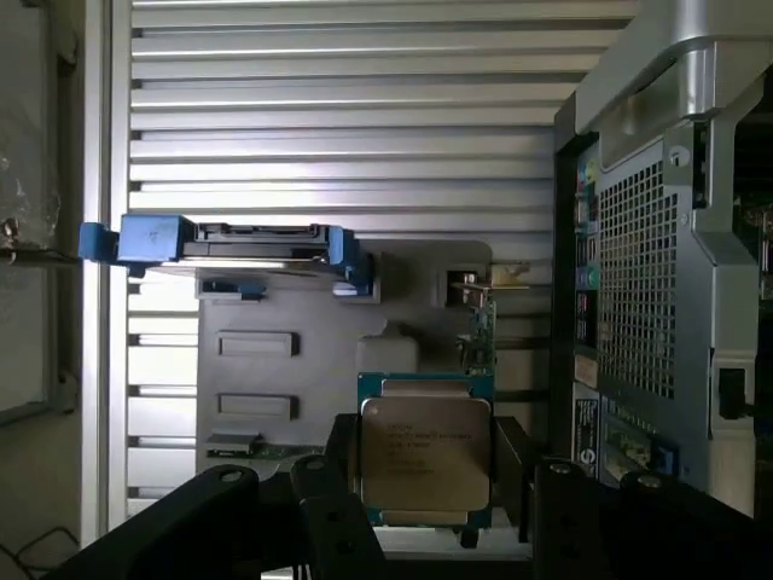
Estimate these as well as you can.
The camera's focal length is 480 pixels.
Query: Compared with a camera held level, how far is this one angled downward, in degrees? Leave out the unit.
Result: 86
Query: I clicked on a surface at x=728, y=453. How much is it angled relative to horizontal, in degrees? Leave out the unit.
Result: 1
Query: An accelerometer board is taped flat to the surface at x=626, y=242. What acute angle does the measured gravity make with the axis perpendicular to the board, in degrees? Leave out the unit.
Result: 90
